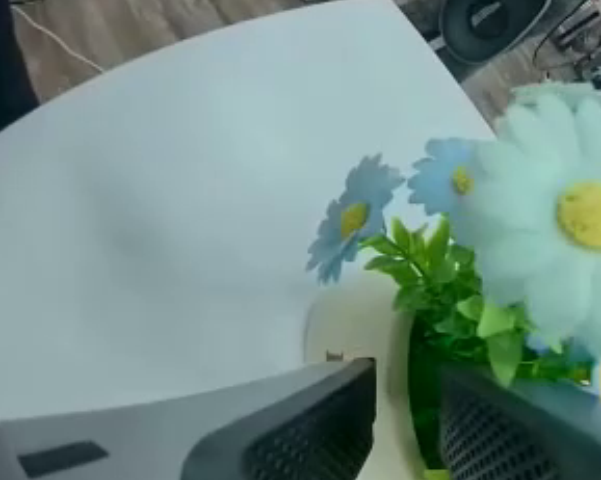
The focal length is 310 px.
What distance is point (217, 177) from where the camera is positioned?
0.198m

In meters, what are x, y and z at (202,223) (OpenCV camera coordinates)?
(-0.057, -0.009, 0.190)

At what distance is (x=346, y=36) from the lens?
252 millimetres

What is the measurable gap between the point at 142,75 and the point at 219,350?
0.561 feet

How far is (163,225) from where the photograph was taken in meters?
0.183

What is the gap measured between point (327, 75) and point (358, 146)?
67 millimetres

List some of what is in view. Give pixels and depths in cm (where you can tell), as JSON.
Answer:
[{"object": "table", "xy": [159, 185], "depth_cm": 18.6}, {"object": "cream pot", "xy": [348, 327]}, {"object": "flowers", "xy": [575, 215]}]

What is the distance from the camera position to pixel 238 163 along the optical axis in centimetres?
20.3

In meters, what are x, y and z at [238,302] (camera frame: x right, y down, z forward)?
(-0.036, 0.035, 0.187)

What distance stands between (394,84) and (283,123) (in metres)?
0.123

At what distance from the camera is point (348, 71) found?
24.7 cm

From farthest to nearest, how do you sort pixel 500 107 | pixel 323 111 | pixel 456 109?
1. pixel 500 107
2. pixel 456 109
3. pixel 323 111

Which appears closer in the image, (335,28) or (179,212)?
(179,212)

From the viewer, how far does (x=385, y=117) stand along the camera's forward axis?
25.1 centimetres

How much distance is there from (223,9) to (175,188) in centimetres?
126.2

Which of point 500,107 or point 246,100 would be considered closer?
point 246,100

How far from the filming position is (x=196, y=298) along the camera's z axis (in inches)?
7.12

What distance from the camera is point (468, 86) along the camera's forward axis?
5.103 feet
